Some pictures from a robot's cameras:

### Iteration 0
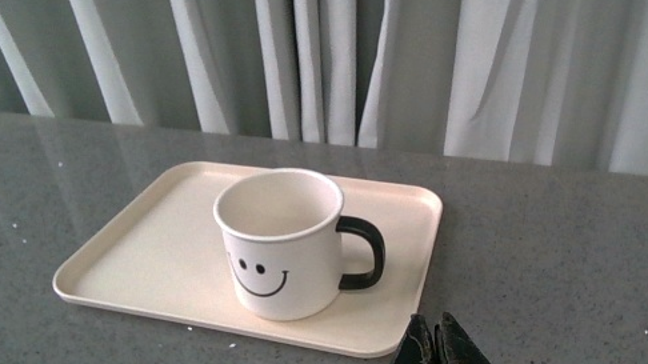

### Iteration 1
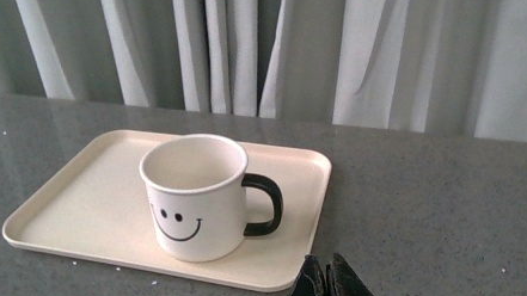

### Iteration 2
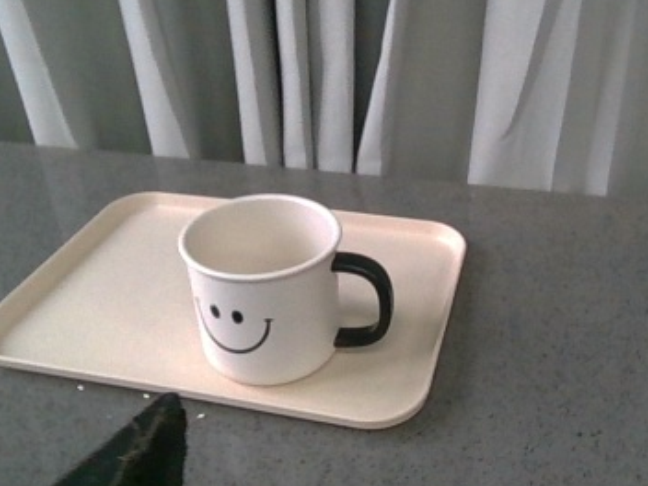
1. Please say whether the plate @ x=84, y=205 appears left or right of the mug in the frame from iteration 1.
left
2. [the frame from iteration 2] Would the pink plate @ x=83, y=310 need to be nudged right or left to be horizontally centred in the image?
right
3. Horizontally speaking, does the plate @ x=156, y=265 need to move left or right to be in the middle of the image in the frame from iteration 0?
right
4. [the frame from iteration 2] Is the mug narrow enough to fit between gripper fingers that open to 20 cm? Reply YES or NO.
YES
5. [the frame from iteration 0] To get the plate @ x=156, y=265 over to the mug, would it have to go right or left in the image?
right
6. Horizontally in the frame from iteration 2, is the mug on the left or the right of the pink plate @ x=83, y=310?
right
